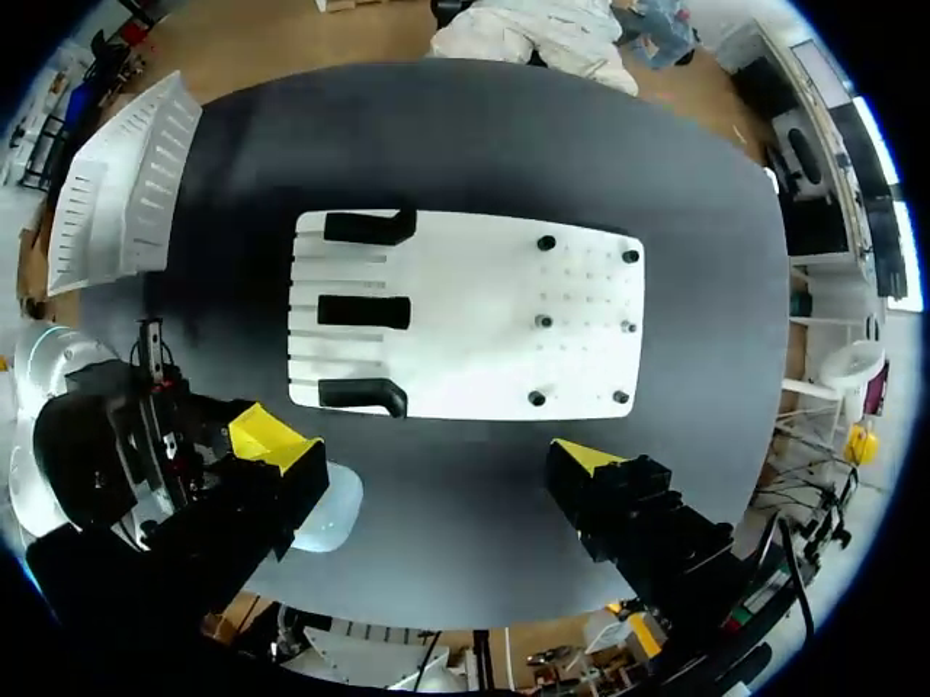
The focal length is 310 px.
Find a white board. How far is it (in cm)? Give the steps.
Pixel: (475, 349)
Edges: (462, 419), (474, 215)
Span in the image = √((474 − 462)² + (419 − 215)²) = 204 px
Physical span ≈ 15.9 cm
Distance = focal length × physical span ÷ span in the image = 310 × 15.9 ÷ 204 = 24.2 cm
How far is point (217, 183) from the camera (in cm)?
21.6
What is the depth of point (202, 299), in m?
0.23
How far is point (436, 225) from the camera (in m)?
0.22
